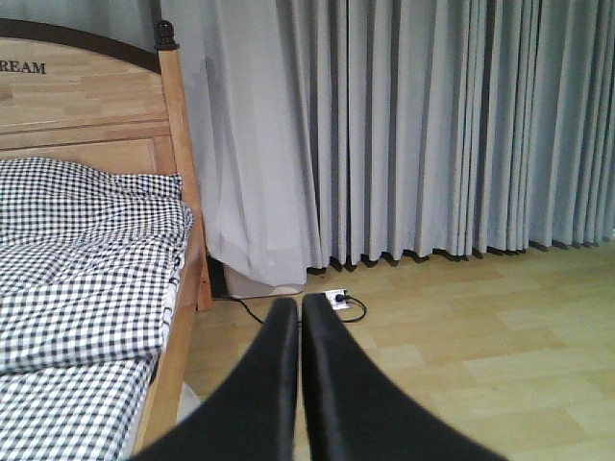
**Compared with pixel column 70, row 105, is pixel column 446, row 156 closer to the camera?**
No.

**Camera-to-pixel column 73, row 152 range?**
5.6 feet.

**How far away from the viewer does pixel column 580, row 247 sit?**
7.6 feet.

**If you measured straight from pixel column 384, row 303 to pixel column 580, row 247 with a ruler, what would you get?**
3.6 feet.

**Tell me the distance from the viewpoint to pixel column 354, row 128.**
6.5 feet.

**So is pixel column 419, row 207 further from the camera than 20 feet, would you say?**
No.

**Could you estimate how far pixel column 384, row 303 is from the camera?**
6.4 feet.

